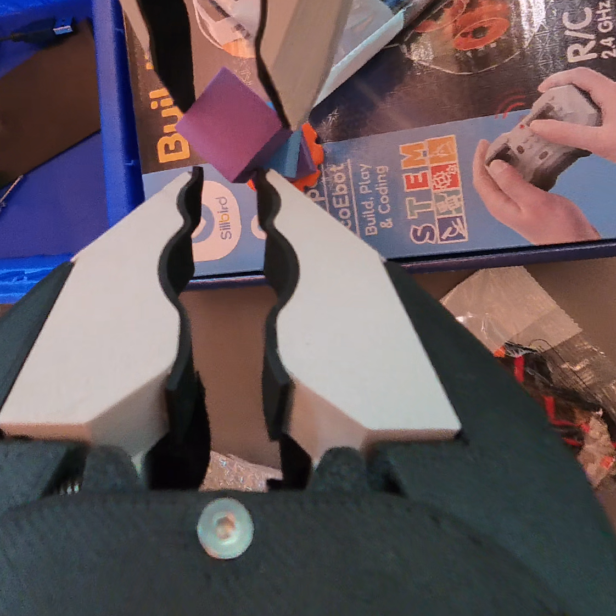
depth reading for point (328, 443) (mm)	74
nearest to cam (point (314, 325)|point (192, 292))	point (314, 325)
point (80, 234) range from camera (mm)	288
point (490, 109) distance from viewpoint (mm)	197
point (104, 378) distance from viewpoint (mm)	69
